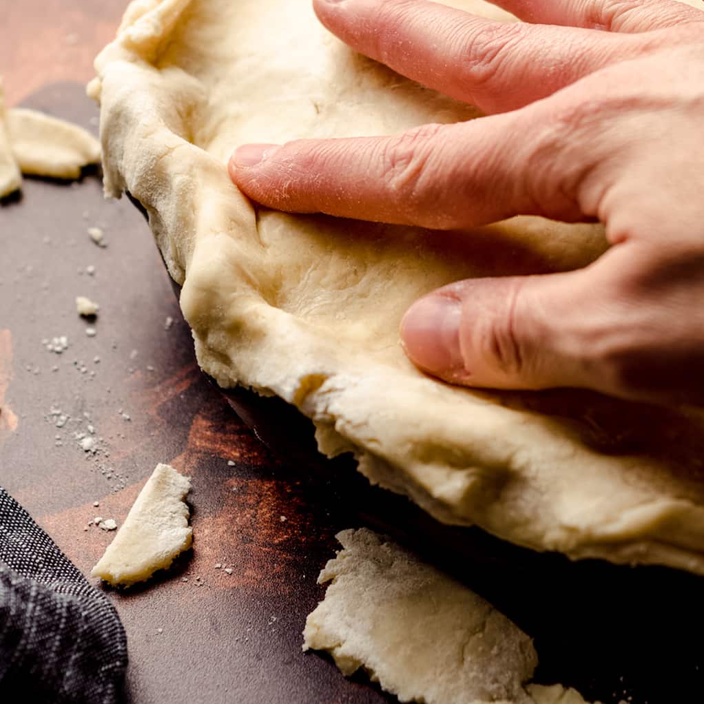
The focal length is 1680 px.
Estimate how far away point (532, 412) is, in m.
0.29
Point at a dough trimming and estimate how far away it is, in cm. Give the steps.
Location: (149, 531)
Opposite edges: (115, 585), (184, 476)
Apparent size = √((184 - 115)² + (585 - 476)²) = 129 px
Physical size ≈ 2.5 cm
Distance from the camera = focal length × physical size / apparent size = 1680 × 2.5 / 129 = 32.6 cm
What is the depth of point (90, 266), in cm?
37.7
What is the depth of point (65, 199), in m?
0.39
